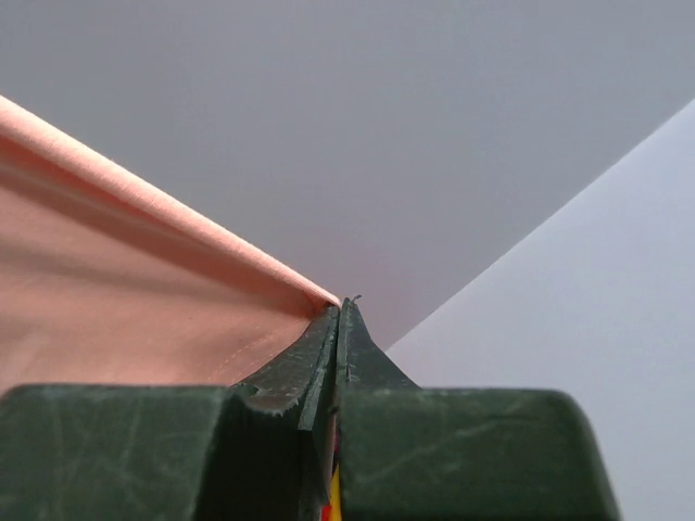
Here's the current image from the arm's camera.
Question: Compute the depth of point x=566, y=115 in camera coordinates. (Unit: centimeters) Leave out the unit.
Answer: 54.1

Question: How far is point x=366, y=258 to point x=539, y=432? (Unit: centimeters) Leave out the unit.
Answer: 70.1

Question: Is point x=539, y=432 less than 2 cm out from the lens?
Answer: no

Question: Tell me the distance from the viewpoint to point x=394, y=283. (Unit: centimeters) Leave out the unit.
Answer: 75.4

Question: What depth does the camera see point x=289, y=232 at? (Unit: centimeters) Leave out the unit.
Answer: 72.4

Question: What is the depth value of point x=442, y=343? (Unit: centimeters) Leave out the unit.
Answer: 70.2

